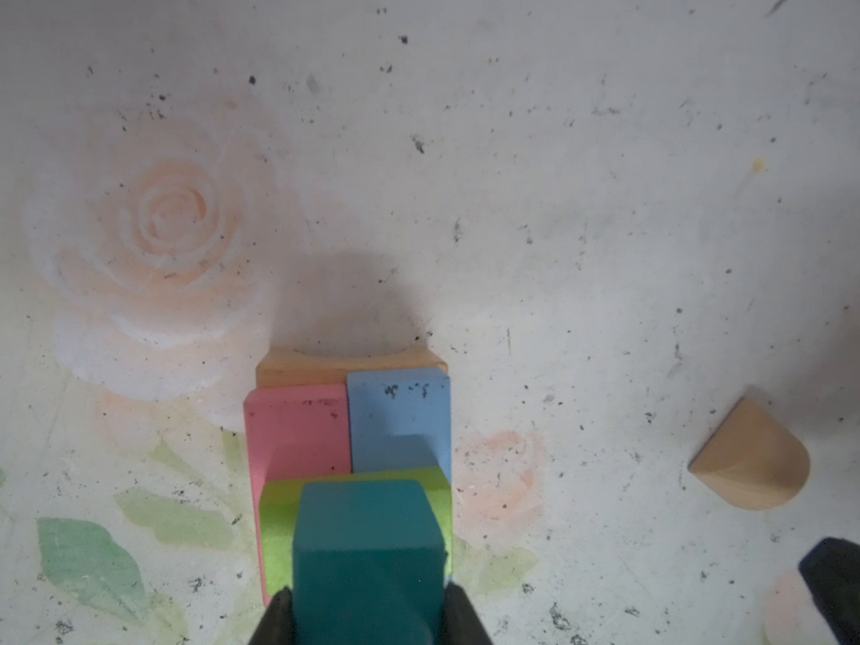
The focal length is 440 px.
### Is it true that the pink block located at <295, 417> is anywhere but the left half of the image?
no

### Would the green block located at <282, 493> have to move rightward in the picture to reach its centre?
yes

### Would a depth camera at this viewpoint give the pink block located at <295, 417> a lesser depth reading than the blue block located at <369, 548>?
no

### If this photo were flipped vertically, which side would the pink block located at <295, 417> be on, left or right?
left

